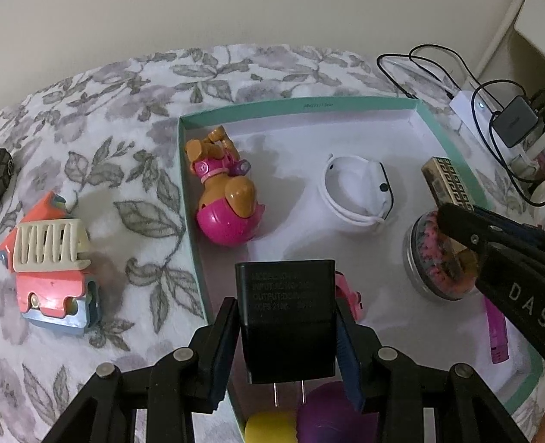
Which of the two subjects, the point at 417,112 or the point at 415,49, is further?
the point at 415,49

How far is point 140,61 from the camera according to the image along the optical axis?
27.2 cm

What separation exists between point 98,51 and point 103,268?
13.31 inches

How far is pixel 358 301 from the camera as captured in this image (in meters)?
0.142

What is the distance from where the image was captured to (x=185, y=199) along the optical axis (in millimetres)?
149

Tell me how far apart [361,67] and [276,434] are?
37.9 centimetres

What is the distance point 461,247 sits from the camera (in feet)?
0.450

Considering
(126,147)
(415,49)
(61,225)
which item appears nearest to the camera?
(61,225)

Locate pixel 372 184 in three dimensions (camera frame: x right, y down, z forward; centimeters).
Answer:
(6.6, -2.5, 16.6)

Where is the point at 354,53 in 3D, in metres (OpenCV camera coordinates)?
(0.114, -0.244, 0.313)

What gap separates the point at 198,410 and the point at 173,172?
0.171 meters

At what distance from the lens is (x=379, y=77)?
28.9cm

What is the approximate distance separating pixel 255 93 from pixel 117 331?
230mm

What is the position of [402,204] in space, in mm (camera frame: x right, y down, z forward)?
(104, -15, 195)

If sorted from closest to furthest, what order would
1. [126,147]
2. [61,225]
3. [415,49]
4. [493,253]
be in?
[493,253], [61,225], [126,147], [415,49]

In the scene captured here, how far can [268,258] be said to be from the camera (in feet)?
0.546

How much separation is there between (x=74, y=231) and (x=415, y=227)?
0.721ft

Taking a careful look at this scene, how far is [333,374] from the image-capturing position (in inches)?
3.83

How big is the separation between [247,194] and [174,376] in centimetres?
9.6

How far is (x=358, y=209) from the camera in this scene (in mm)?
187

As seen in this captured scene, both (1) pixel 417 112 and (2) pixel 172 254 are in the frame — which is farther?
(1) pixel 417 112

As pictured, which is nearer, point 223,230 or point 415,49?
point 223,230

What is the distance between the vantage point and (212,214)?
0.140m
